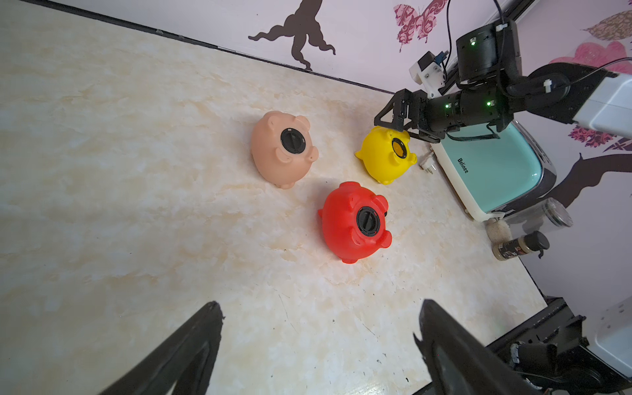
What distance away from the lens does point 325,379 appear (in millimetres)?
296

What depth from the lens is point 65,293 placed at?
0.794 feet

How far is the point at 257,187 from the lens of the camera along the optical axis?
0.394 metres

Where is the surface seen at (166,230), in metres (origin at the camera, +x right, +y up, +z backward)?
(-0.211, -0.054, -0.307)

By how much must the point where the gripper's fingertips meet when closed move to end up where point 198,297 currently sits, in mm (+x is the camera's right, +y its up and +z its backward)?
(-155, -80, -190)

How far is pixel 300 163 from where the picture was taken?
349 mm

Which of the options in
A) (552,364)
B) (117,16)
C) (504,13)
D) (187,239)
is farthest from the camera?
(504,13)

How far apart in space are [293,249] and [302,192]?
0.108 m

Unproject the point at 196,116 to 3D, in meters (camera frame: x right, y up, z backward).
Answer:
(-0.230, 0.129, -0.417)

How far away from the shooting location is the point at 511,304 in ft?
1.637

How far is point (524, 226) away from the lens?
1.781 feet

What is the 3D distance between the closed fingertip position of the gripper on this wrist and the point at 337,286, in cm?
28.9

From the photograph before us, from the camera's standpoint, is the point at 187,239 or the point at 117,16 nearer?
the point at 187,239

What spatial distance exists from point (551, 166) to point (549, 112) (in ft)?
1.339

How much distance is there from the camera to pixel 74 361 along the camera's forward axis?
22.2 centimetres

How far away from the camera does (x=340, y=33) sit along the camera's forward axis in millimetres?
630

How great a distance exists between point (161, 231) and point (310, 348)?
0.256m

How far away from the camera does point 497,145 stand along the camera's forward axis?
55.9 cm

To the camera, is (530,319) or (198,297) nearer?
(198,297)

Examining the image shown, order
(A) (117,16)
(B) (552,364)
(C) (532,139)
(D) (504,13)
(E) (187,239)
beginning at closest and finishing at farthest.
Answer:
(E) (187,239) < (B) (552,364) < (A) (117,16) < (C) (532,139) < (D) (504,13)

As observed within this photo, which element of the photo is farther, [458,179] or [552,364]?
[458,179]

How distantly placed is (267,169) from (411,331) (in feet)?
1.158

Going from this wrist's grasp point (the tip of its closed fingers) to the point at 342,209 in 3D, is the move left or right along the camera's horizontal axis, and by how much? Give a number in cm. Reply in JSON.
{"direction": "right", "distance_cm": 3.6}

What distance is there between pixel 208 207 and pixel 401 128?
1.165 ft

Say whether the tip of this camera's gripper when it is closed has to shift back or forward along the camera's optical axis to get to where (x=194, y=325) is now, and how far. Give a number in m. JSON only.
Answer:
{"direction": "back", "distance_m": 0.017}

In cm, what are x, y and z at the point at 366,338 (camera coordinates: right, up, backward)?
(7.5, -21.7, -34.3)

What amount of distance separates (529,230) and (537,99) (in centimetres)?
40.6
